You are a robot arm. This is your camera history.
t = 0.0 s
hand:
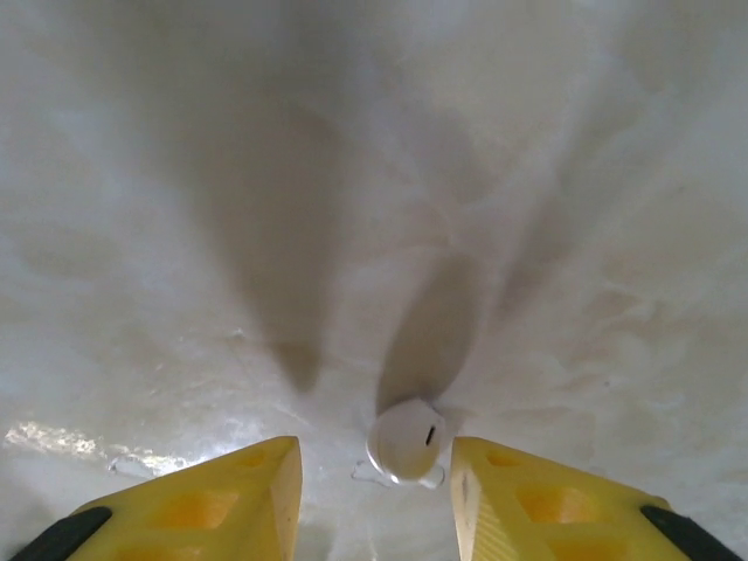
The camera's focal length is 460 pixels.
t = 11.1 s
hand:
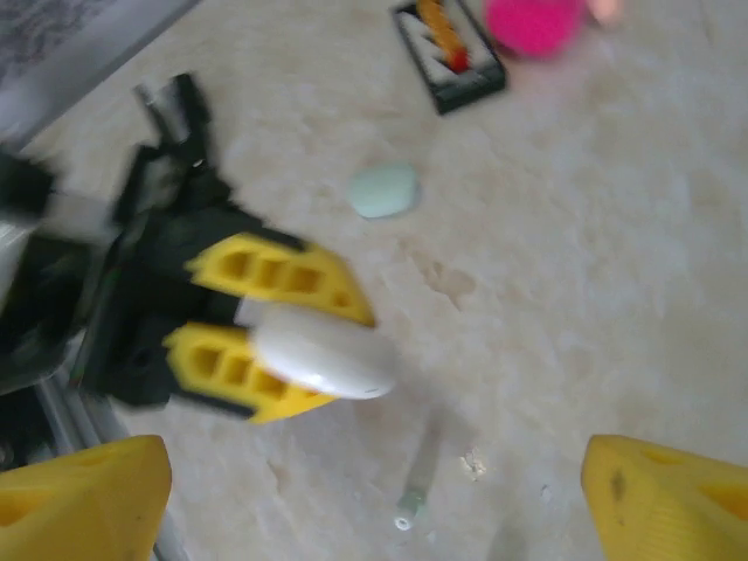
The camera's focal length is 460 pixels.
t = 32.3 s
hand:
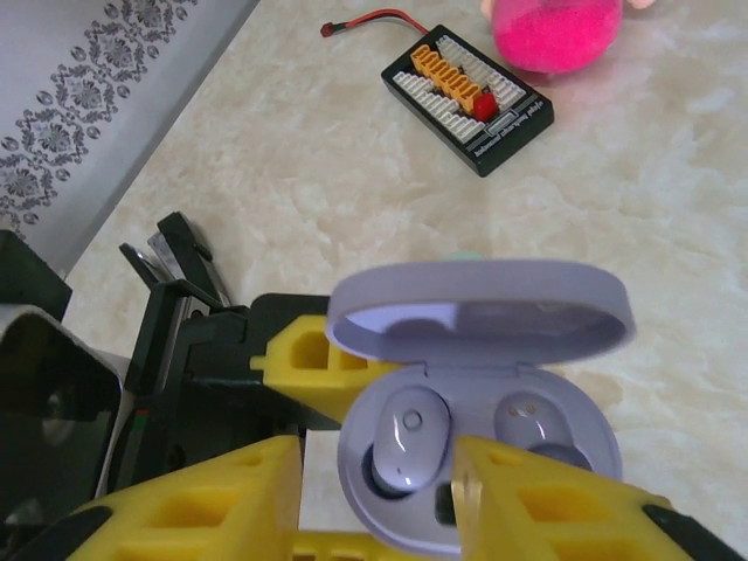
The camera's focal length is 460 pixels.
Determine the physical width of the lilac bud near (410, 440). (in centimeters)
The estimated width of the lilac bud near (410, 440) is 1.6 cm.

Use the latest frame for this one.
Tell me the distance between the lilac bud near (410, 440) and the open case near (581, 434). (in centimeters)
In the real scene, the lilac bud near (410, 440) and the open case near (581, 434) are separated by 3.5 cm, point to point.

